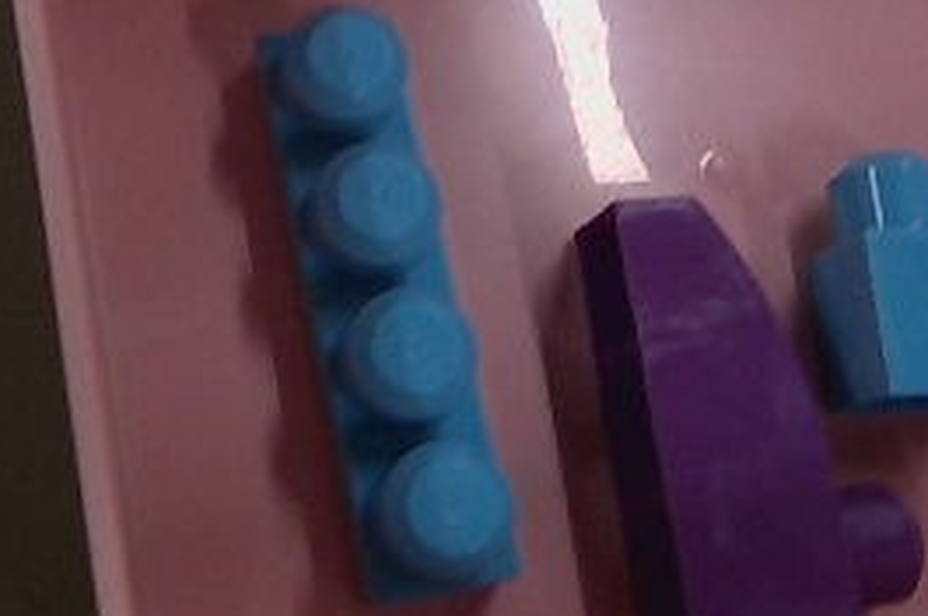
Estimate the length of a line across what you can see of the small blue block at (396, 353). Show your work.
Real size ~ 12.1 cm
Opposite edges: (322, 16), (450, 593)
Apparent size = sqrt((450 - 322)**2 + (593 - 16)**2) = 591 px
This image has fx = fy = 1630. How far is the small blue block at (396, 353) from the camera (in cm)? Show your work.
Distance from the camera = focal length * real size / apparent size = 1630 * 12.1 / 591 = 33.4 cm
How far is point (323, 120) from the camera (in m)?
0.34
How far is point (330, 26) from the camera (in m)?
0.35
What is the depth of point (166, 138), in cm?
37.0
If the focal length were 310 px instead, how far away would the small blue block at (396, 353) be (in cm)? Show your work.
Distance from the camera = focal length * real size / apparent size = 310 * 12.1 / 591 = 6.3 cm
